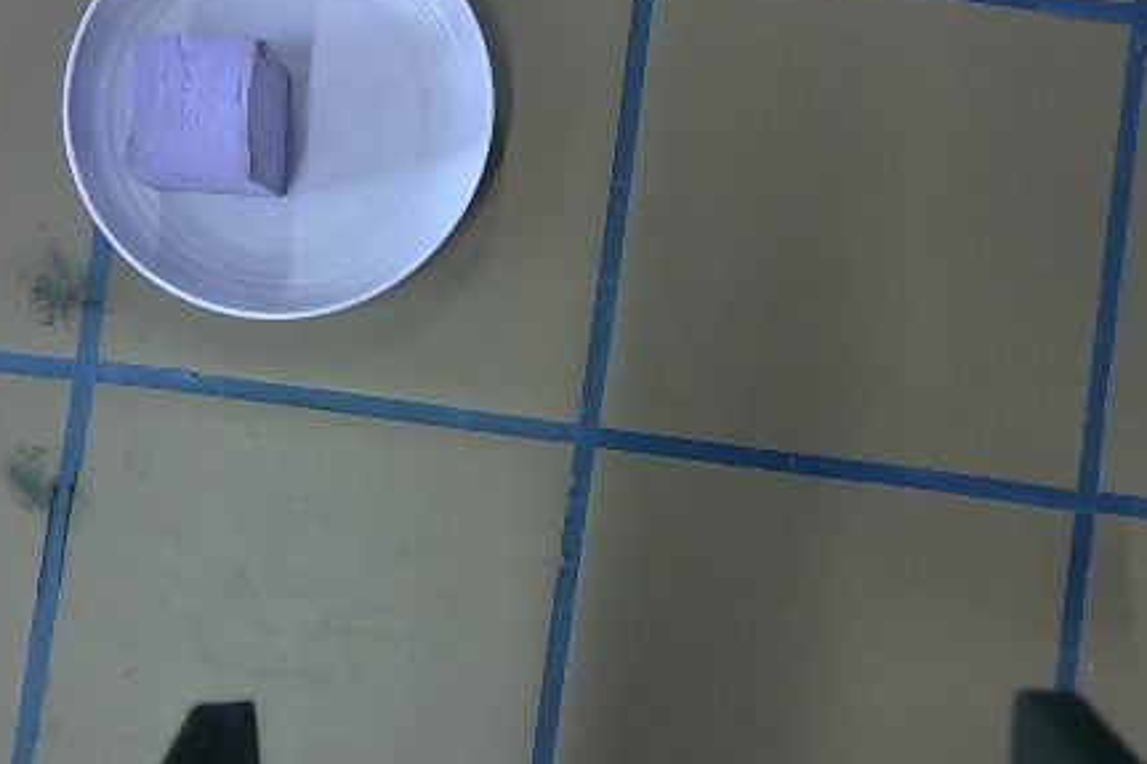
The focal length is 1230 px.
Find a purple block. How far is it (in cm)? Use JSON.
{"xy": [211, 94], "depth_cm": 53.1}
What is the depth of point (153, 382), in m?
0.587
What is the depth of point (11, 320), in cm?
58.8
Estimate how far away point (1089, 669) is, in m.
0.583
